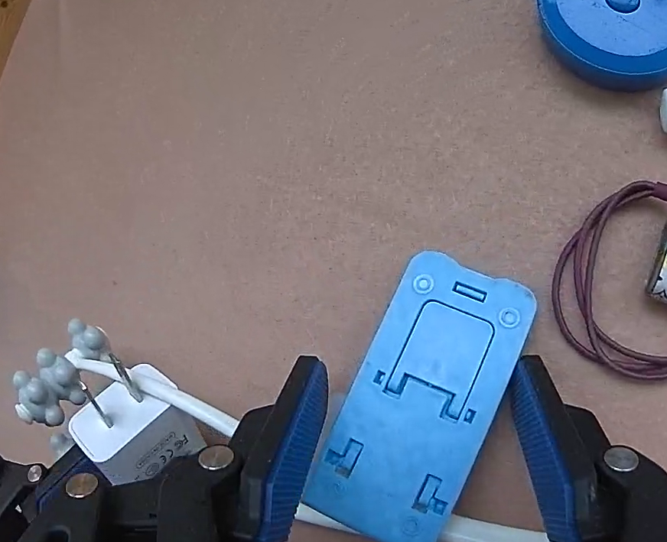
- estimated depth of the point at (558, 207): 114 mm
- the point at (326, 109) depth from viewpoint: 145 mm
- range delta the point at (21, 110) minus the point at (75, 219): 41 mm
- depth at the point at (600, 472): 68 mm
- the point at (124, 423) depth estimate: 122 mm
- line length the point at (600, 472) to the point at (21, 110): 333 mm
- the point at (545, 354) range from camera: 114 mm
